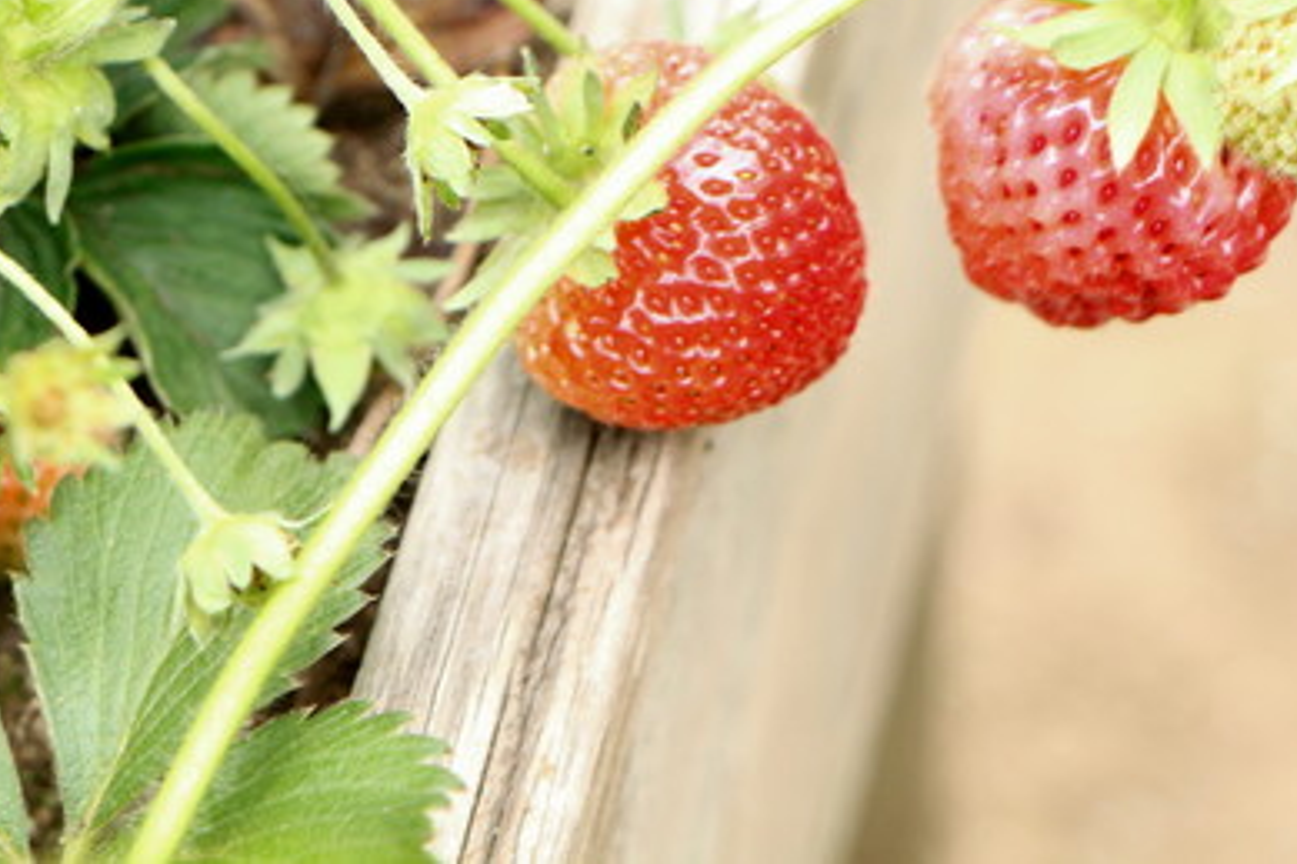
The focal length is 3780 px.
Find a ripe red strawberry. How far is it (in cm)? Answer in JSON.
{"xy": [711, 271], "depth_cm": 33.5}
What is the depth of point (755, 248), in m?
0.336
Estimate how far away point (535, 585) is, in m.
0.351
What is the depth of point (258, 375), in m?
0.366
